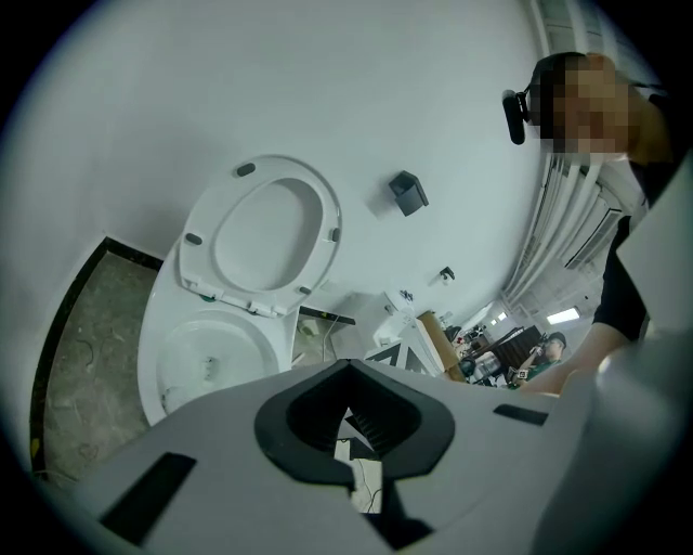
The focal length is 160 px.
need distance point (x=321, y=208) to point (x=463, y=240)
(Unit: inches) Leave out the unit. 55.1
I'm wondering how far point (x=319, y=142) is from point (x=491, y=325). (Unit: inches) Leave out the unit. 246.2
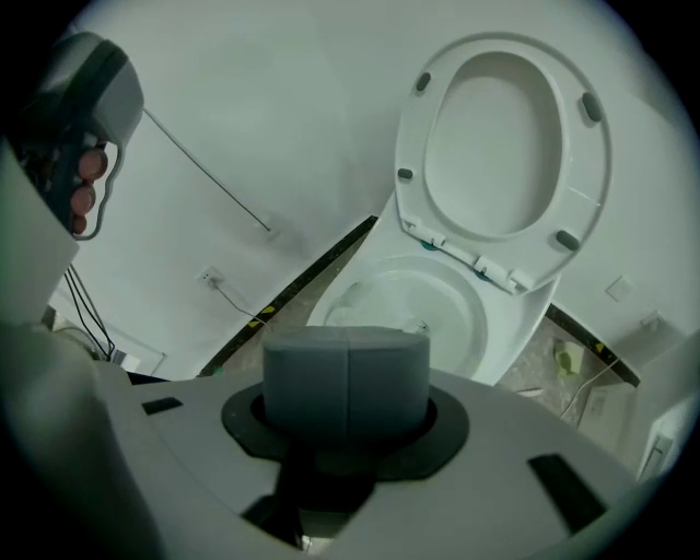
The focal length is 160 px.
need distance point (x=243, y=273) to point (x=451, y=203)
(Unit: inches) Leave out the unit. 32.3
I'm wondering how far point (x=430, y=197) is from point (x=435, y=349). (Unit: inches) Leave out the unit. 14.4
